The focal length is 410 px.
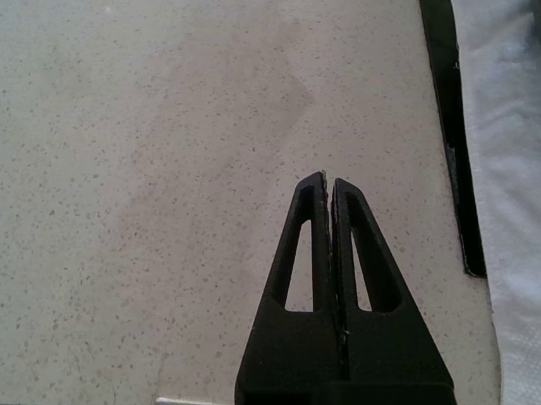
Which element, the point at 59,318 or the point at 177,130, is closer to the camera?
the point at 59,318

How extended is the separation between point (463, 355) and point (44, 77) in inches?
16.37

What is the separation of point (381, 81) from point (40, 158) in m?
0.309

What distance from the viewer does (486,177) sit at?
1.106ft

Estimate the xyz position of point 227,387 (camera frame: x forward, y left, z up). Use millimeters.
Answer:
(253, 26, -115)

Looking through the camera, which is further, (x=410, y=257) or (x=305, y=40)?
(x=305, y=40)

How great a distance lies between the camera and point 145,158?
0.337 m

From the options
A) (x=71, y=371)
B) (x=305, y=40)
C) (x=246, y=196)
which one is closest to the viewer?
(x=71, y=371)

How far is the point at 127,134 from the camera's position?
35.0cm

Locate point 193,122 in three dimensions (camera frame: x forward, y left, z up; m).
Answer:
(0.358, 0.065, 0.070)

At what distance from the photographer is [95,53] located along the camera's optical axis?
40.0 centimetres

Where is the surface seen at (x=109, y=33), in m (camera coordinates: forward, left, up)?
(0.416, 0.160, 0.169)

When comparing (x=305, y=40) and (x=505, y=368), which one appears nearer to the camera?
(x=505, y=368)

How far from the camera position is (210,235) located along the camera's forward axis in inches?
11.94

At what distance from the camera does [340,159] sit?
34.2 centimetres

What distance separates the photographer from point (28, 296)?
0.280 m

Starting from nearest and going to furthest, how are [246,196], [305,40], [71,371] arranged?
1. [71,371]
2. [246,196]
3. [305,40]

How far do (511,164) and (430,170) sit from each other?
0.072 metres

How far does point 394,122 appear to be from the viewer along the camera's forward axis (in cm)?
36.7

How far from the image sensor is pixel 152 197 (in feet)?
1.044

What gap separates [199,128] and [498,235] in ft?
0.844

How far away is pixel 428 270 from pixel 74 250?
0.839 ft

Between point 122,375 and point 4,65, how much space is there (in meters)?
0.312
